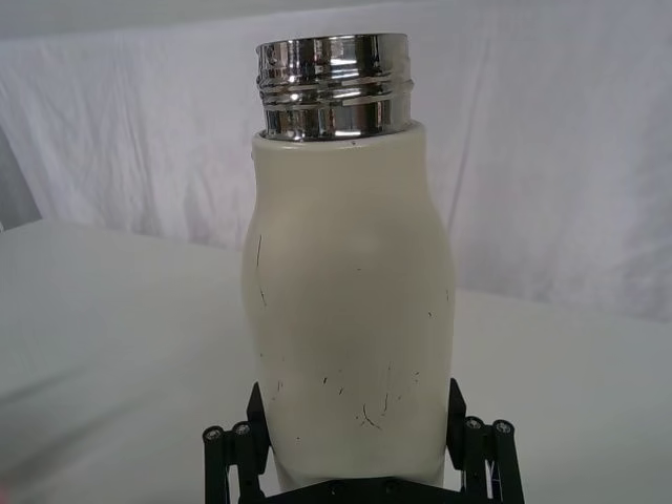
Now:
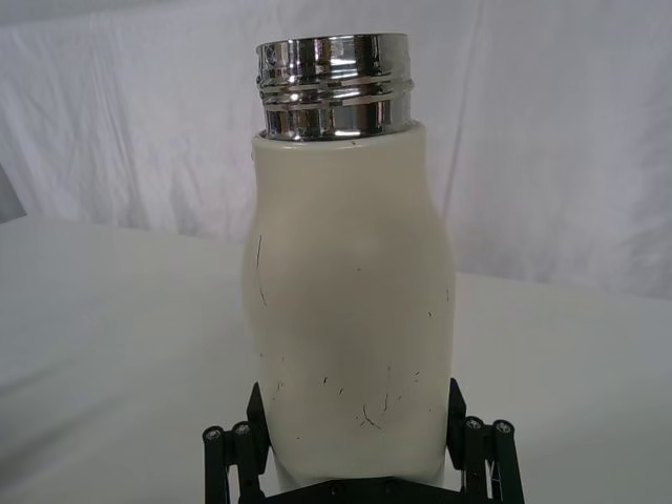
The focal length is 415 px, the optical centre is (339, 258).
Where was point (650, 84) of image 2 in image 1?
[648, 118]
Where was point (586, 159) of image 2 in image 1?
[586, 185]
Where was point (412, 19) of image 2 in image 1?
[423, 48]
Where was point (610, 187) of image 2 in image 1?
[609, 213]
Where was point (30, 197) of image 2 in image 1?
[47, 201]
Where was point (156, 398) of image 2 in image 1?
[172, 402]
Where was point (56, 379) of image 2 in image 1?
[76, 380]
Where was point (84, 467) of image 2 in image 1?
[106, 465]
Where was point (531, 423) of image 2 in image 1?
[526, 438]
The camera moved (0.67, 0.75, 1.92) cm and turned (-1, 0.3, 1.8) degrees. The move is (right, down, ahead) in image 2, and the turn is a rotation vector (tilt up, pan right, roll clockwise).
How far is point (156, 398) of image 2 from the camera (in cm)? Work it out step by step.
Match in image 1: (172, 402)
Lens distortion: small
With the camera's turn undone = (172, 402) rotated by (1, -0.3, -1.8) degrees = (175, 399)
Parallax in x = 175 − 156 = 19 px
Pixels from centre = 175 − 339 = -164 px
Depth = (focal length × move right − pixels from centre × move ahead) / parallax = (415 × 0.67 − (-164) × 1.92) / 19 = (278.05 − (-314.88)) / 19 = 592.93 / 19 = 31.2 cm
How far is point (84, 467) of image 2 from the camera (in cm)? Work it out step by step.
Match in image 1: (106, 465)
Lens distortion: small
With the camera's turn undone = (106, 465) rotated by (1, -0.3, -1.8) degrees = (112, 464)
Parallax in x = 112 − 84 = 28 px
Pixels from centre = 112 − 339 = -227 px
Depth = (focal length × move right − pixels from centre × move ahead) / parallax = (415 × 0.67 − (-227) × 1.92) / 28 = (278.05 − (-435.84)) / 28 = 713.89 / 28 = 25.5 cm
